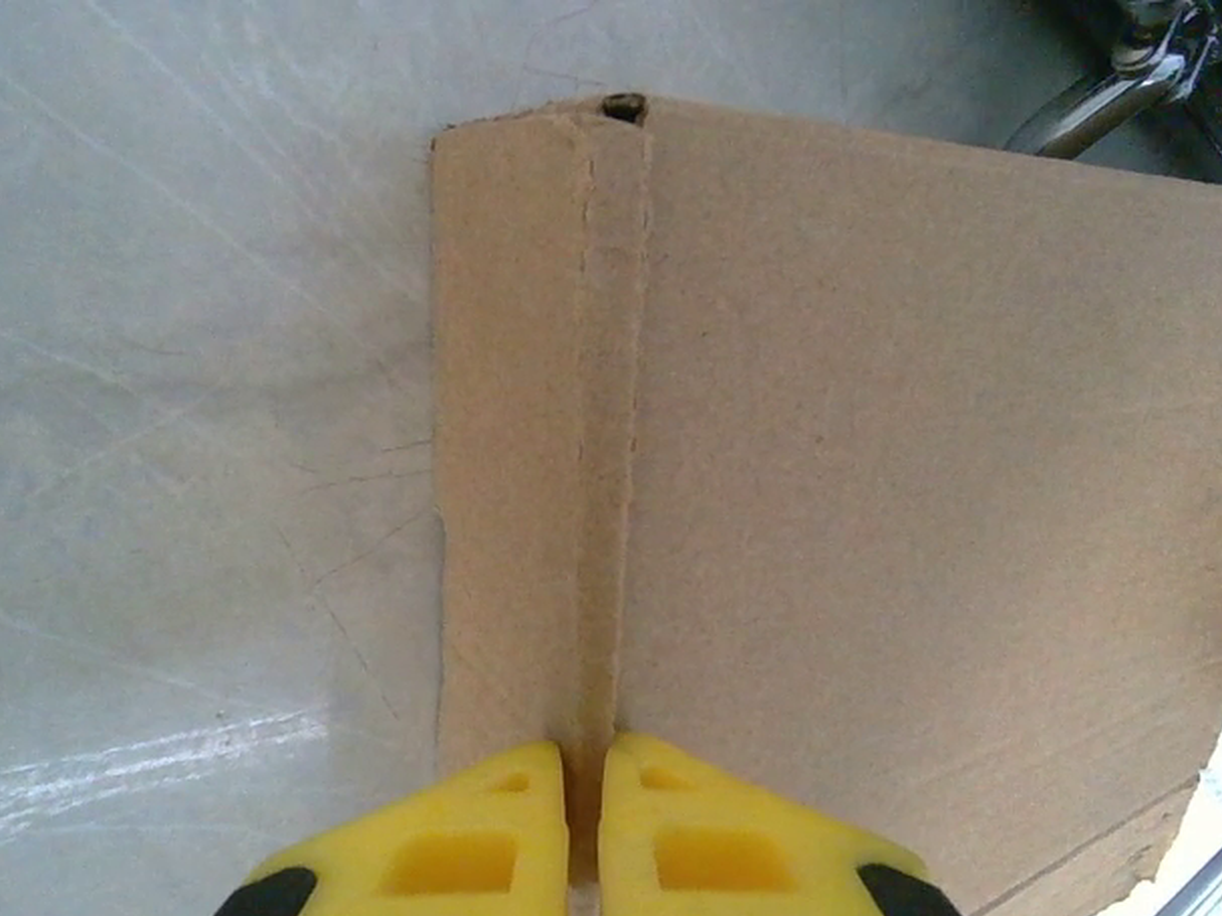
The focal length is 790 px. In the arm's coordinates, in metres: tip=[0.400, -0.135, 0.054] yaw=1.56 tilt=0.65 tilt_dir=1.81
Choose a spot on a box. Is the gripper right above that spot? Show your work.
Box: pixel (836, 427)
Going straight down, the gripper lands at: (484, 698)
Error right in the image ≈ 0.045 m
Error up in the image ≈ 0.036 m
Image right, in the arm's axes = (cos(yaw), sin(yaw)) = (cos(1.56), sin(1.56)) = (0.011, 1.000)
Image up, in the arm's axes = (-sin(yaw), cos(yaw)) = (-1.000, 0.011)
Move = error right × image right + error up × image up = 0.045 × (0.011, 1.000) + 0.036 × (-1.000, 0.011) = (-0.036, 0.045) m
New position = tip + move = (0.400, -0.135) + (-0.036, 0.045) = (0.364, -0.090) m
Distance to move = √((-0.036)² + 0.045²) = 0.058 m
Lined up (within 0.02 m)? 0.058 ≥ 0.02, so no
